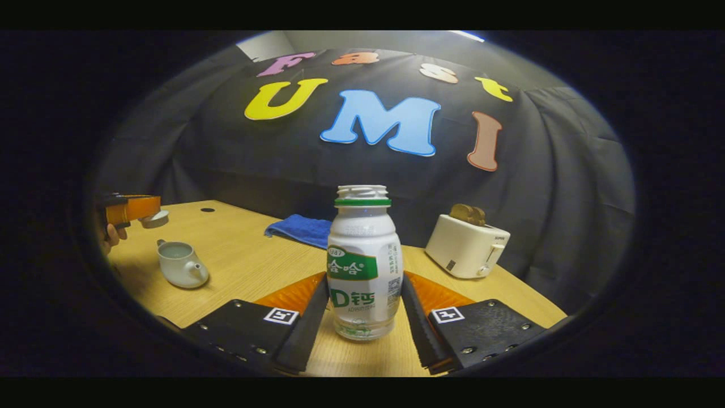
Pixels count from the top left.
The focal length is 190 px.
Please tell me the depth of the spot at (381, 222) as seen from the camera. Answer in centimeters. 12.2 cm
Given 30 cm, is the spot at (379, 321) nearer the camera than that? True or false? true
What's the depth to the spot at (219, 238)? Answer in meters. 0.325 m
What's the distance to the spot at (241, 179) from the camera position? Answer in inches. 23.3 in
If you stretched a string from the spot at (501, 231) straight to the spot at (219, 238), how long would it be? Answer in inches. 25.4 in
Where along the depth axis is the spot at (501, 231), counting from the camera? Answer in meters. 0.344 m
